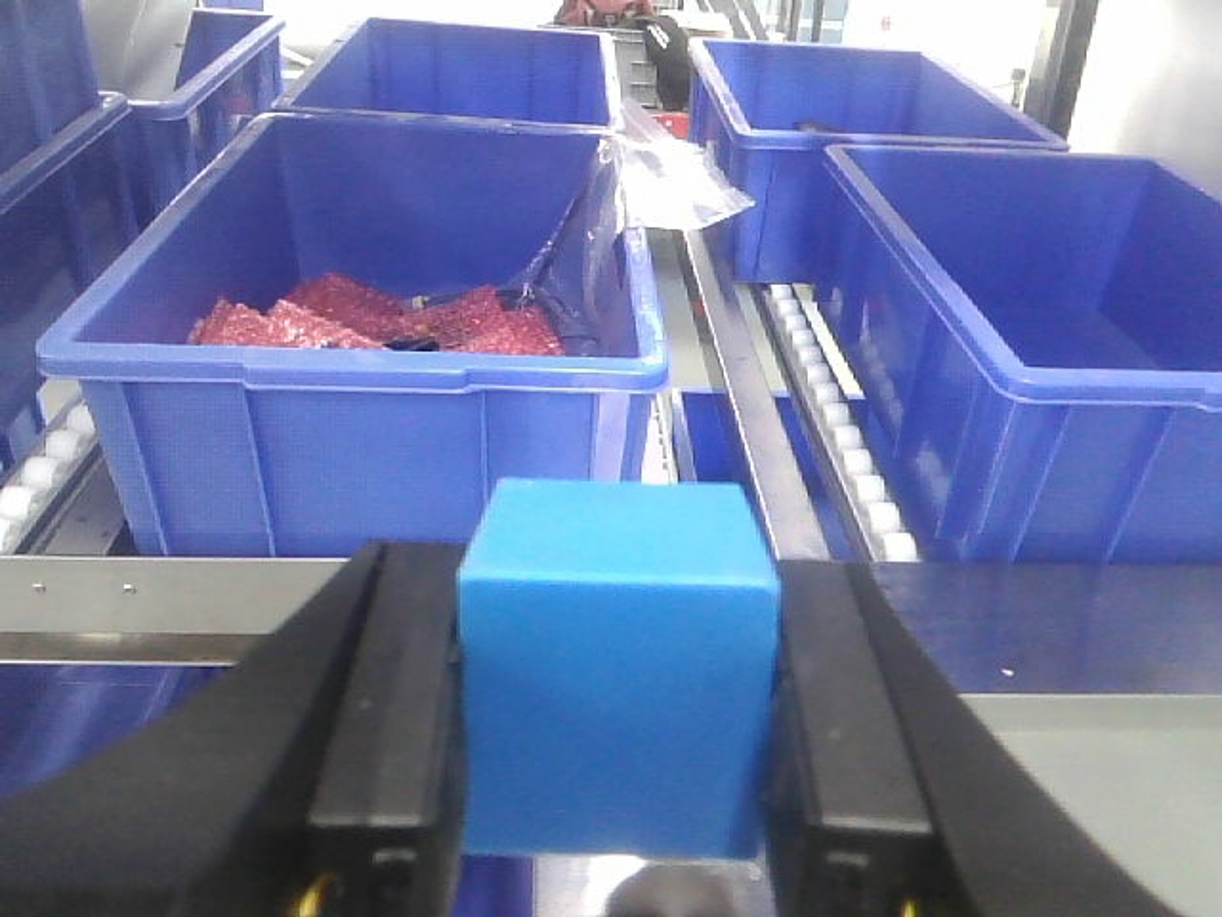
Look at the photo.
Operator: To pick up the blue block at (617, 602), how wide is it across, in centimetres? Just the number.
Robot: 3.2
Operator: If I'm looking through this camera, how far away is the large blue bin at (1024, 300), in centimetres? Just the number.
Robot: 102.1
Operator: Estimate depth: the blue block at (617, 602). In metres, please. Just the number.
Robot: 0.096
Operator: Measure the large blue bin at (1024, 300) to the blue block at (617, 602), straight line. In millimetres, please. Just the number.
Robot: 1043
